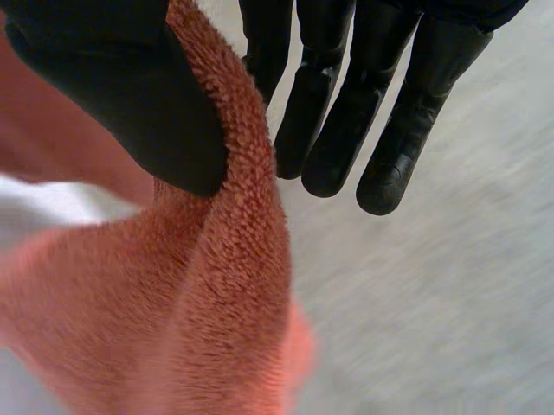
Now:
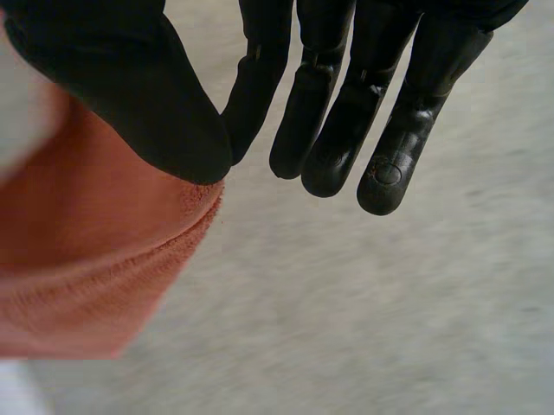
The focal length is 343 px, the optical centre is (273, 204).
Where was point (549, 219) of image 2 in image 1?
out of view
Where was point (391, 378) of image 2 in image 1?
out of view
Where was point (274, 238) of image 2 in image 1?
[434, 282]
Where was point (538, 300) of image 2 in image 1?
out of view
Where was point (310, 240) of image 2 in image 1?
[474, 275]
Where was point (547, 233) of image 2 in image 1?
out of view
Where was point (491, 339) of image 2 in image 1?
out of view
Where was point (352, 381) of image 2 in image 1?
out of view
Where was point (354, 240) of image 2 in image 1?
[525, 263]
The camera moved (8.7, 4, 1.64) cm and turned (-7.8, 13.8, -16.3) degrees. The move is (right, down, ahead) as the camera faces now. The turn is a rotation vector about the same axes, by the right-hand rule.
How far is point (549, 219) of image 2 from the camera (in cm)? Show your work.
In image 1: out of view, so can't triangulate
Depth by eye ~ 64.2 cm
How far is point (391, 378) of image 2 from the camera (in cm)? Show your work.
In image 1: out of view, so can't triangulate
Depth by eye ~ 59.6 cm
